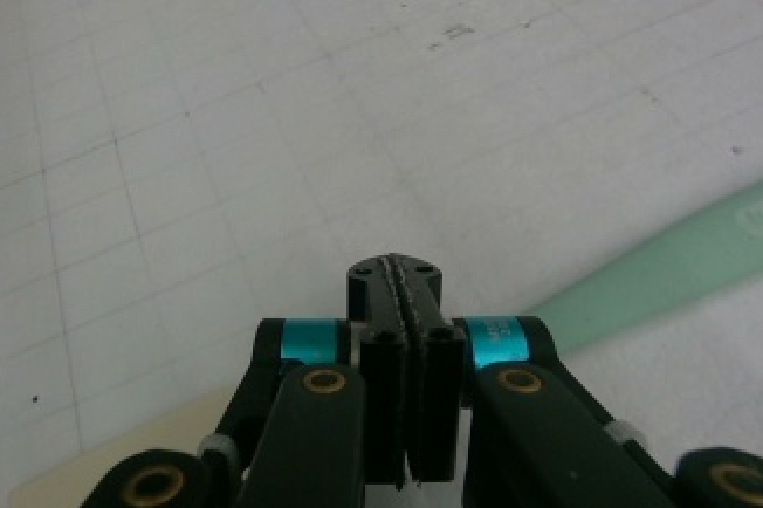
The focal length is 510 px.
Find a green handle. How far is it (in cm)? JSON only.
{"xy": [684, 265], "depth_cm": 11.4}
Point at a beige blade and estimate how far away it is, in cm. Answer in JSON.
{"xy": [62, 497], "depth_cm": 10.9}
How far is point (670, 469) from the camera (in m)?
0.095
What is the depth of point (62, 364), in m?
0.124
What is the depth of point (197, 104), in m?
0.160
